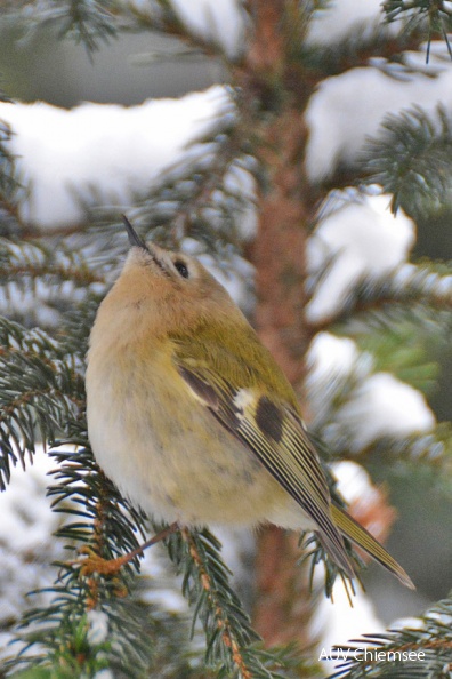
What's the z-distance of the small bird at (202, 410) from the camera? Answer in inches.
roughly 9.0 inches
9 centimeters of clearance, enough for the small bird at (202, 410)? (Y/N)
Y
